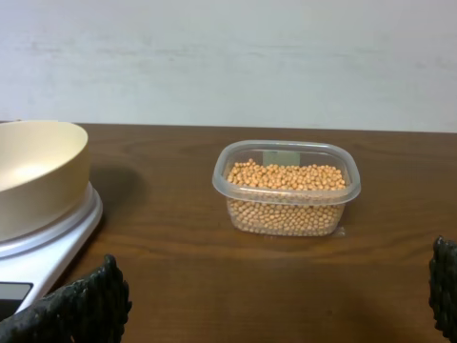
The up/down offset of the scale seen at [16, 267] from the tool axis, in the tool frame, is 12.6 cm down.
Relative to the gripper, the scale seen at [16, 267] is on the left.
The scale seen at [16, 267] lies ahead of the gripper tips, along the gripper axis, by 14.4 cm.
